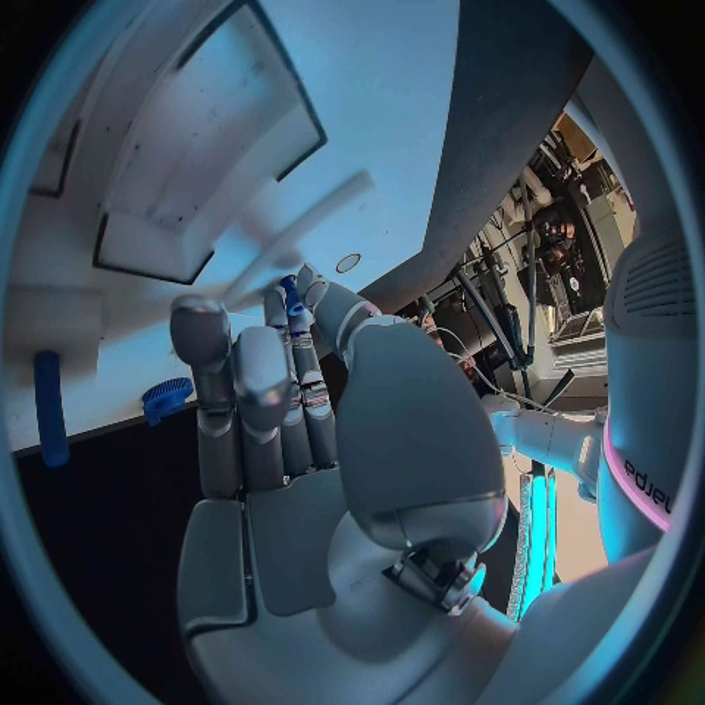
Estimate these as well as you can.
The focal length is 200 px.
Prompt: Measure how far point [435, 172] and point [281, 221] are from each other. (Unit: m)
Response: approximately 0.107 m

Prompt: What depth does the camera see point [457, 322] at? (Unit: m)
Response: approximately 1.344 m

Prompt: Tell me the distance from the viewpoint to point [238, 276]. (Unit: m)
Response: approximately 0.103 m

Prompt: distance from camera to point [381, 138]? (Unit: m)
Response: approximately 0.070 m

Prompt: Is it point [435, 172] or point [293, 193] that's farther from the camera?
Response: point [435, 172]

